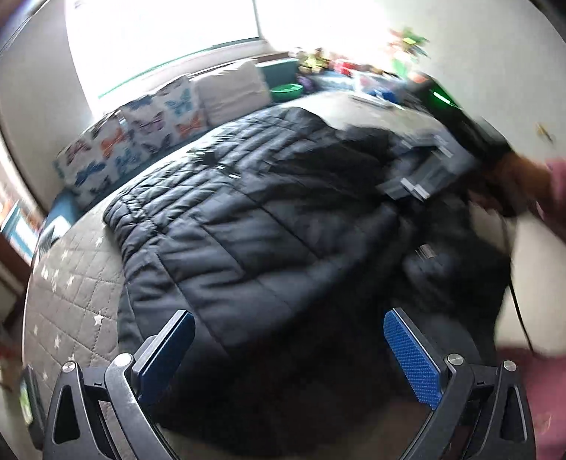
[request] Does pixel (x=138, y=99) sit beyond the 200 centimetres mark from the camera?
[reply] Nope.
[request] Does pixel (x=380, y=254) sit beyond the 8.6 centimetres mark from the camera?
[reply] Yep.
[request] Does pixel (x=303, y=325) sit beyond the 20 centimetres mark from the camera?
[reply] Nope.
[request] Does pixel (x=207, y=166) sit beyond the 60 centimetres mark from the camera?
[reply] Nope.
[request] Does pixel (x=234, y=363) sit beyond the 16 centimetres mark from the camera?
[reply] Nope.
